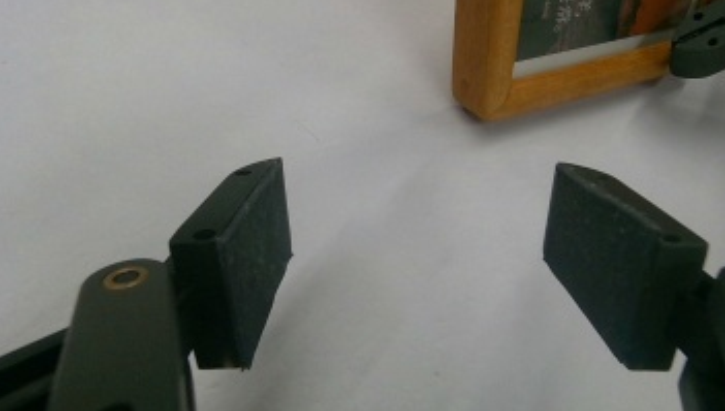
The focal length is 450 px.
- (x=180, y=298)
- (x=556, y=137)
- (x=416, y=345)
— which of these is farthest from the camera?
(x=556, y=137)

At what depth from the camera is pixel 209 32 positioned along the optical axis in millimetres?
175

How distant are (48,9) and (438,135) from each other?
0.498 feet

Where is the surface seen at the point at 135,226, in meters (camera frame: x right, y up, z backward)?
(-0.065, -0.006, -0.131)

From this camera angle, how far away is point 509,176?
15.7 cm

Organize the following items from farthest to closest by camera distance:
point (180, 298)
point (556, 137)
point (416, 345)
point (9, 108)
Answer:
point (556, 137) > point (9, 108) > point (416, 345) > point (180, 298)

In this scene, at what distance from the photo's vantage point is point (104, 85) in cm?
15.6

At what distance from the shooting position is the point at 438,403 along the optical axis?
0.116m

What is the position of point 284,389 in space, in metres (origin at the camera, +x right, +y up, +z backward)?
(-0.020, -0.046, -0.114)

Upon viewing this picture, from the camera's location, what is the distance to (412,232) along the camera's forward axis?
0.141m

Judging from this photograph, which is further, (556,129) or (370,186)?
(556,129)

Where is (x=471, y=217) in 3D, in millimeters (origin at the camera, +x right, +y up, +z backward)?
(36, -4, -147)

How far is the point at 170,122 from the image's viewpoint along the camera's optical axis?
151 mm

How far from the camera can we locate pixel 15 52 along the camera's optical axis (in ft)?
0.517

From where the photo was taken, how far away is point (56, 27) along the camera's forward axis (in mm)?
166

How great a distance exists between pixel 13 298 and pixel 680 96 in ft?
0.823

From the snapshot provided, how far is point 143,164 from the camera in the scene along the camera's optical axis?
0.142 m

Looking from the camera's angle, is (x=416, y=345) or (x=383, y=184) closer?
(x=416, y=345)

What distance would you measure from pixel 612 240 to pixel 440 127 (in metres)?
0.096

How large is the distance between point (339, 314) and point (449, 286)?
0.111 feet

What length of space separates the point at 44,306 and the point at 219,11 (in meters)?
0.125

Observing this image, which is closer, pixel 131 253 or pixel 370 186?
pixel 131 253

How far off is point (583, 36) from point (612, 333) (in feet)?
0.390
